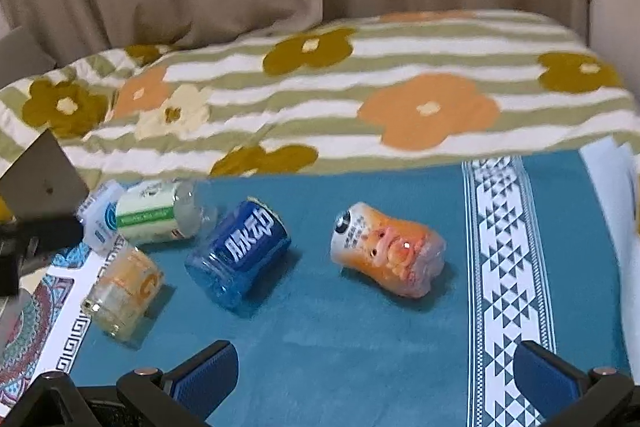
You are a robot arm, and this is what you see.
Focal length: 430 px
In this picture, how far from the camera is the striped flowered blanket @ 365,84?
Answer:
about 93.9 cm
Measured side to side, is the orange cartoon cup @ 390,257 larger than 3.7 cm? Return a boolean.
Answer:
true
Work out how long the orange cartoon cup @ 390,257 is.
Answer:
about 9.5 cm
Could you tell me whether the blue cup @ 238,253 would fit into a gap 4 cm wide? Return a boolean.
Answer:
false
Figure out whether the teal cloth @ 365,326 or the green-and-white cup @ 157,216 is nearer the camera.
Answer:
the teal cloth
